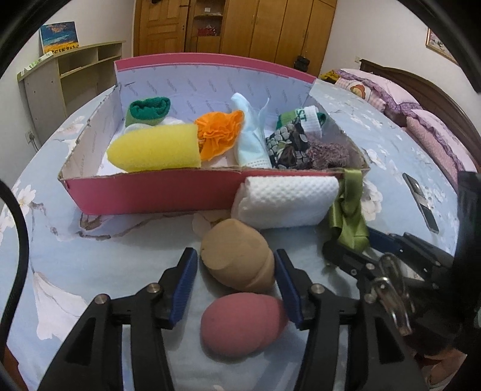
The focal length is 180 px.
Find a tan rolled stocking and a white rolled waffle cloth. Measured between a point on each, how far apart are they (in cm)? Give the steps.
Tan rolled stocking: at (237, 259), depth ~ 9.6 cm
White rolled waffle cloth: at (285, 201), depth ~ 11.2 cm
Gap across the image ~ 4.4 cm
Depth gap = 11.2 - 9.6 = 1.6 cm
Straight-line distance = sqrt(gap across the image**2 + depth gap**2) = sqrt(4.4**2 + 1.6**2) = 4.7 cm
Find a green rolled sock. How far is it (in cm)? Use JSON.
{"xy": [148, 110], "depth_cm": 15.3}
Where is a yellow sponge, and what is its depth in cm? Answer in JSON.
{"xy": [156, 149], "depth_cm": 9.4}
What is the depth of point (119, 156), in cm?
8.9
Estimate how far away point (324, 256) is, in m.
0.138
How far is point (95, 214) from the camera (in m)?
0.123
